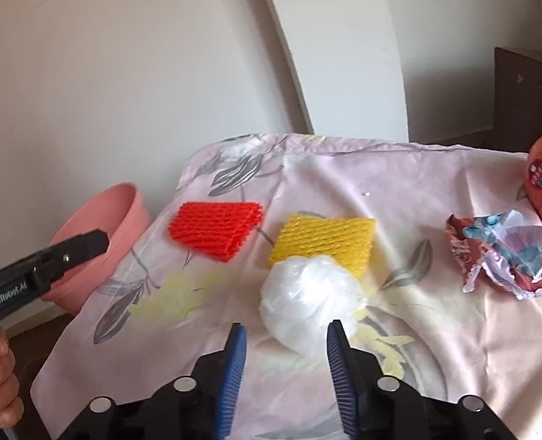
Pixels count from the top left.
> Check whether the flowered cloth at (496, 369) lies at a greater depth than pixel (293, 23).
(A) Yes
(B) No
(B)
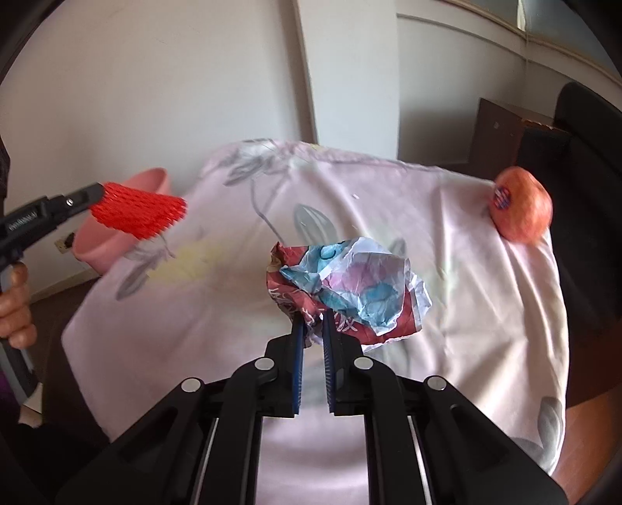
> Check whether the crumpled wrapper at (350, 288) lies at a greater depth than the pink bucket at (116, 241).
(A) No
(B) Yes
(A)
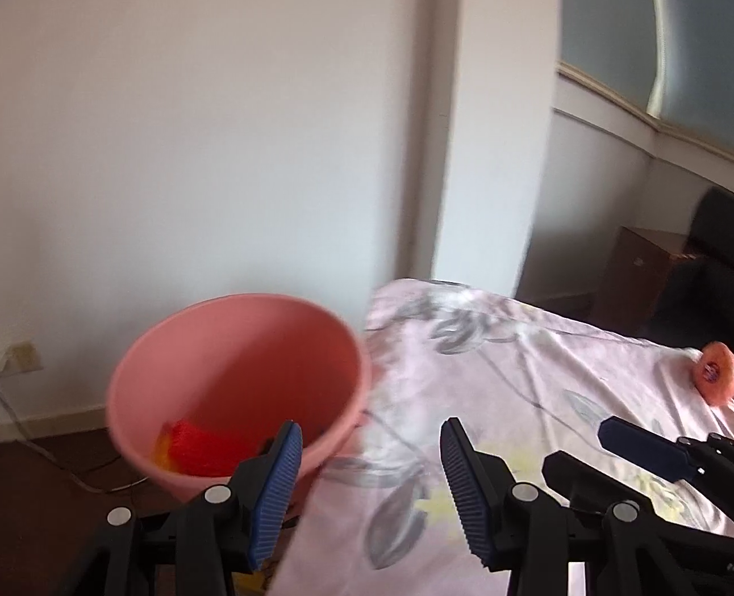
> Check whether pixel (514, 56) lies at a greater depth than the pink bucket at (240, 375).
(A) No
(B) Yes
(B)
